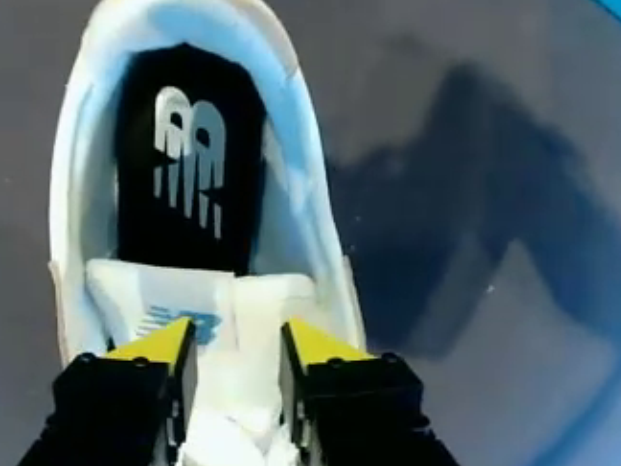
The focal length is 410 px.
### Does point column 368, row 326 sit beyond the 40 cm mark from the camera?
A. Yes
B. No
B. No

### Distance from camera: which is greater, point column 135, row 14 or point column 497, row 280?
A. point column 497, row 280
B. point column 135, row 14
A. point column 497, row 280

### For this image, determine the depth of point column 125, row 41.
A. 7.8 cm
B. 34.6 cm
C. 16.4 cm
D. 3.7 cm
A. 7.8 cm

